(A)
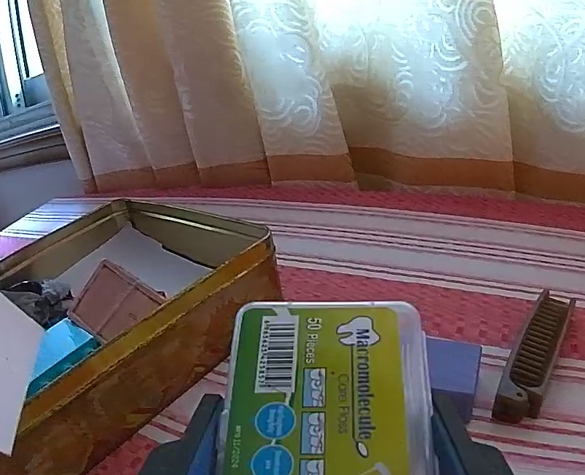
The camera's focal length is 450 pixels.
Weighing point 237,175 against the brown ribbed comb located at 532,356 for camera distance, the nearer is the brown ribbed comb located at 532,356.
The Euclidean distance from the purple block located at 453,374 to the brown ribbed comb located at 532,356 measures 1.9 inches.
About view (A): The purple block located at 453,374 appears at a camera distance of 7.4 inches.
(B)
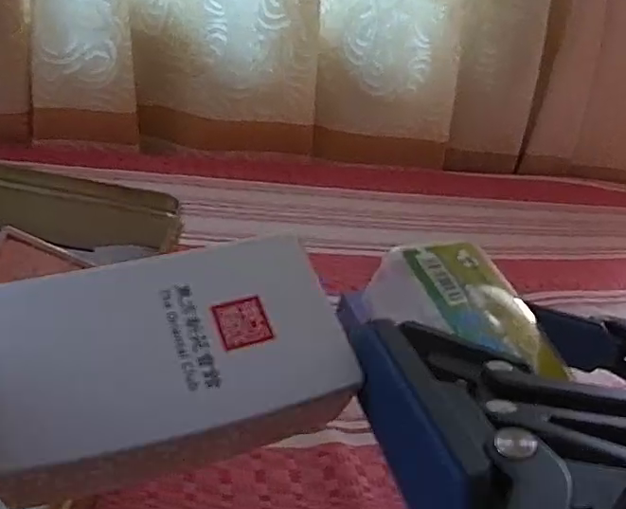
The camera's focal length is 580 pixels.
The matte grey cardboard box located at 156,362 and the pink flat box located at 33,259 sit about 5.7 inches from each other.
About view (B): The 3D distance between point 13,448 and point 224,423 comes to 1.5 inches.
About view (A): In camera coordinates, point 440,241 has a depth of 13.5 inches.
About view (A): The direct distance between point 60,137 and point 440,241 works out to 24.3 inches.
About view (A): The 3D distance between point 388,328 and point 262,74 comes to 14.4 inches.
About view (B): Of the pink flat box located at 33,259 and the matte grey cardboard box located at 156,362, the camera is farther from the pink flat box.
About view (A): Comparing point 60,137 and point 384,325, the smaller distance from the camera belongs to point 384,325.
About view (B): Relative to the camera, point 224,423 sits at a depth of 4.1 inches.
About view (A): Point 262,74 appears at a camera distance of 16.7 inches.
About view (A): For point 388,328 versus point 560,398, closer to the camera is point 388,328.
